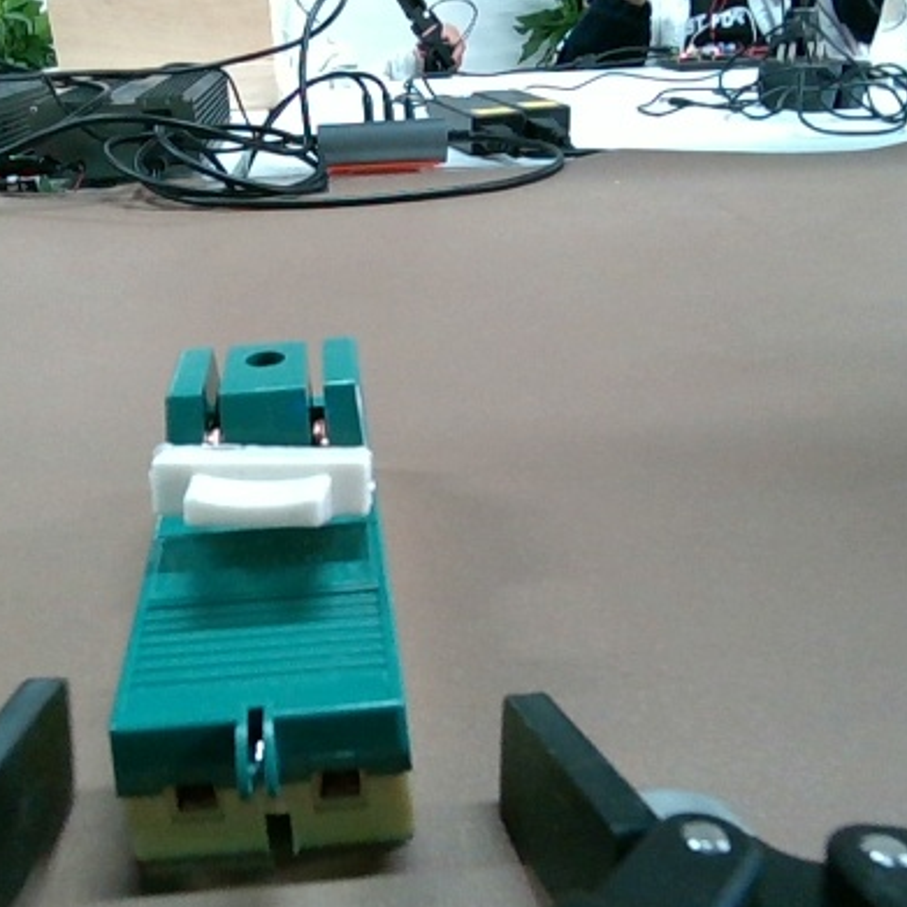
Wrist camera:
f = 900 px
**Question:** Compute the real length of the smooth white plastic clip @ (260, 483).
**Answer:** 3.8cm

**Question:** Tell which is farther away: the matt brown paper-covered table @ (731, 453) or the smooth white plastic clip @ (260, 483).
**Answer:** the matt brown paper-covered table

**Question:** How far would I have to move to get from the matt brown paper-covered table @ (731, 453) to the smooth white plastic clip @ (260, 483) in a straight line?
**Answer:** 15.0cm

